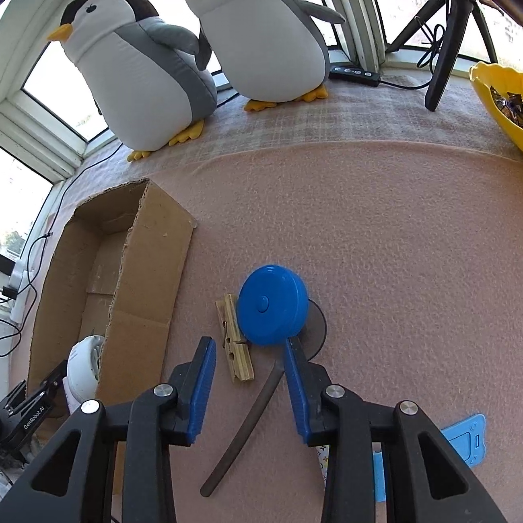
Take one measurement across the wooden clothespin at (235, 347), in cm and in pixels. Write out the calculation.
Physical span ≈ 5.9 cm
Edges: (224, 294), (243, 381)
Span in the image = √((243 - 224)² + (381 - 294)²) = 89 px
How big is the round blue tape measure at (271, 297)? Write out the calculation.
Physical span ≈ 4.7 cm
Edges: (269, 264), (275, 343)
Span in the image = √((275 - 269)² + (343 - 264)²) = 79 px
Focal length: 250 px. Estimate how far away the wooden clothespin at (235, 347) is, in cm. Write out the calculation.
Distance = focal length × physical span / span in the image = 250 × 5.9 / 89 = 16.6 cm
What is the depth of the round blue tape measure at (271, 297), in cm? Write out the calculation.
Distance = focal length × physical span / span in the image = 250 × 4.7 / 79 = 14.9 cm
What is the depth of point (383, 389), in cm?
11.9
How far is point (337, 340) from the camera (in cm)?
14.0
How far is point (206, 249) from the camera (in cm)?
20.6
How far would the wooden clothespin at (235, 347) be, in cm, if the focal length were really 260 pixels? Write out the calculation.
Distance = focal length × physical span / span in the image = 260 × 5.9 / 89 = 17.2 cm
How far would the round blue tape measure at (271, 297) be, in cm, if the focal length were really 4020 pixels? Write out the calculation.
Distance = focal length × physical span / span in the image = 4020 × 4.7 / 79 = 239.2 cm
